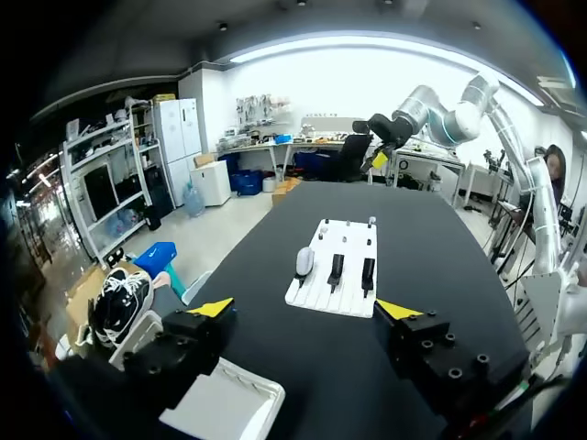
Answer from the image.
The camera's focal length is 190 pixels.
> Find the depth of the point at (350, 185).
~84 centimeters
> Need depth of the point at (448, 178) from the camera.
~252 centimeters
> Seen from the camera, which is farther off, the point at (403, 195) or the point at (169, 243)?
The point at (169, 243)
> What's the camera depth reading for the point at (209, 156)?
~256 centimeters
